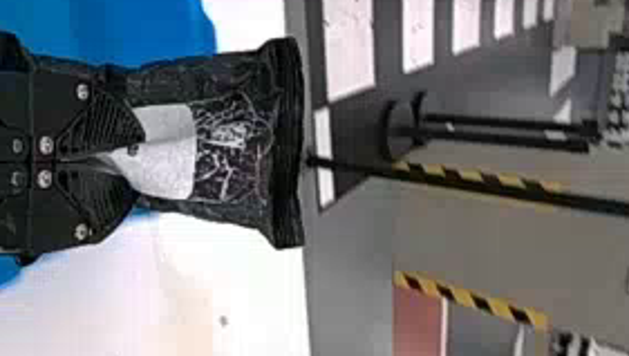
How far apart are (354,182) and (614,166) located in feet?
4.09

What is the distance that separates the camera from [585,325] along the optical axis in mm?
2256

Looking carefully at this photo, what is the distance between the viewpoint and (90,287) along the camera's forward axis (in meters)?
0.37

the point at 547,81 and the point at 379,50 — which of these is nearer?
the point at 379,50

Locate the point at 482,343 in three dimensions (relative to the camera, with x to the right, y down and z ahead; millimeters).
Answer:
(1641, 1625, 4863)

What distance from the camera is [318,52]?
188.1 centimetres

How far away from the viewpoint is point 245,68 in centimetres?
17.9

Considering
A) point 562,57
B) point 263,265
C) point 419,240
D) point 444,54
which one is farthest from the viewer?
point 562,57

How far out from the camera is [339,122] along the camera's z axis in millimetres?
2088

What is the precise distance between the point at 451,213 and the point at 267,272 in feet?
6.79

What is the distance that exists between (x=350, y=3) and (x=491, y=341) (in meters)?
4.32

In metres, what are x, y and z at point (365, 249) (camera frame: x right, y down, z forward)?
(0.258, 0.362, 2.483)

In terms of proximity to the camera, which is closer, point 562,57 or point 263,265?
point 263,265

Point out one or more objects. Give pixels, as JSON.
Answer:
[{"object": "packet", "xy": [222, 148]}]

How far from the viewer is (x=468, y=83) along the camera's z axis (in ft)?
11.37

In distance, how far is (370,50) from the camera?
221.5 centimetres

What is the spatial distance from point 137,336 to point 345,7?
1.81 meters

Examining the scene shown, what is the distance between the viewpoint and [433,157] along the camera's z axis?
2640 mm
